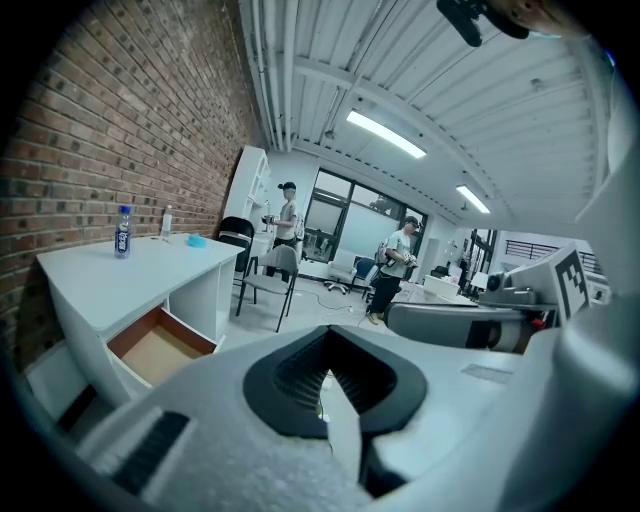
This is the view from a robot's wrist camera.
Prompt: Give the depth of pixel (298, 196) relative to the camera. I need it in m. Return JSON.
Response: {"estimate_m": 2.97}

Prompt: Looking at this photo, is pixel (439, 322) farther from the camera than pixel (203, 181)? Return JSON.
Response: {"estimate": false}

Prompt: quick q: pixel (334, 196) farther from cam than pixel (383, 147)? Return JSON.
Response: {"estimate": true}

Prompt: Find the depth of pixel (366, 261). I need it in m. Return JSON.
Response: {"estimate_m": 3.22}

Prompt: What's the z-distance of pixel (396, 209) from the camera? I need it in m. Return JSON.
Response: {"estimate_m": 3.83}

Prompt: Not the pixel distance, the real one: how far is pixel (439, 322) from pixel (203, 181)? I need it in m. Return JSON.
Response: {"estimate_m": 1.74}

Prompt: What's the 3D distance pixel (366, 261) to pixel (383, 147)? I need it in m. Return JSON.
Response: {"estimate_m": 2.30}

